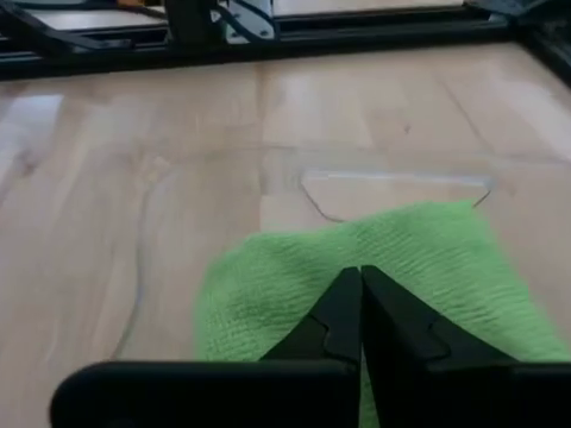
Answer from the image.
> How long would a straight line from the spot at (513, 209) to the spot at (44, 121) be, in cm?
40.0 centimetres.
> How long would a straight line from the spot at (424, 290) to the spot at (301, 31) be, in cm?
37.6 centimetres.
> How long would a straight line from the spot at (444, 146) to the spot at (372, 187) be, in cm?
7.8 centimetres.
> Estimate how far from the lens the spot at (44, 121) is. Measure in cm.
36.7 centimetres.
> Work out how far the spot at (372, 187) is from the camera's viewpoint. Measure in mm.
276 millimetres.
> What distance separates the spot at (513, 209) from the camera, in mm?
250 millimetres.
